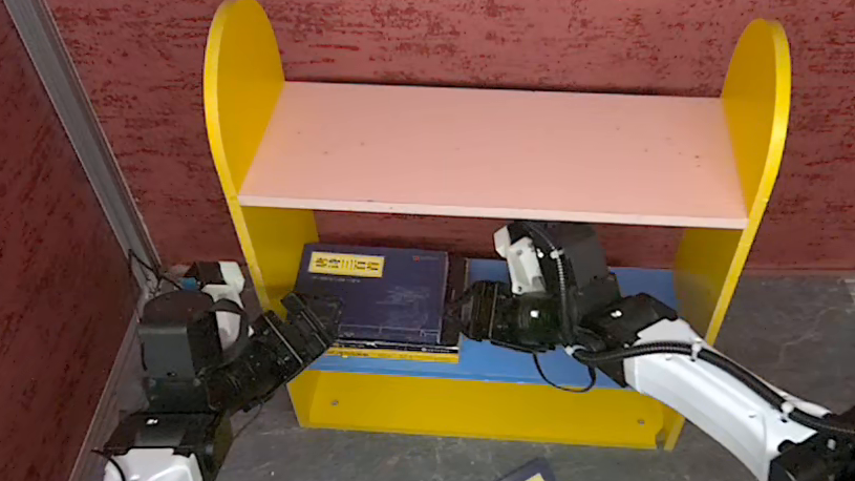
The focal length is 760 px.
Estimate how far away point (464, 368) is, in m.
0.941
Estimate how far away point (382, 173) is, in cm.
76.6
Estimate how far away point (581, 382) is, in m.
0.807
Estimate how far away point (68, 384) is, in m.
1.048
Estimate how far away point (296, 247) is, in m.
0.981
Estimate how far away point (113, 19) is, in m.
0.956
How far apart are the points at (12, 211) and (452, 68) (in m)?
0.574
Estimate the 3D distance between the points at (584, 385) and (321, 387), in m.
0.437
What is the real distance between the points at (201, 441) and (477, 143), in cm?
41.0
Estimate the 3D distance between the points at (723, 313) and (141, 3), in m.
0.792
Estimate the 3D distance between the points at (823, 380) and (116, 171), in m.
1.091
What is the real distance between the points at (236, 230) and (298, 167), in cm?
9.0
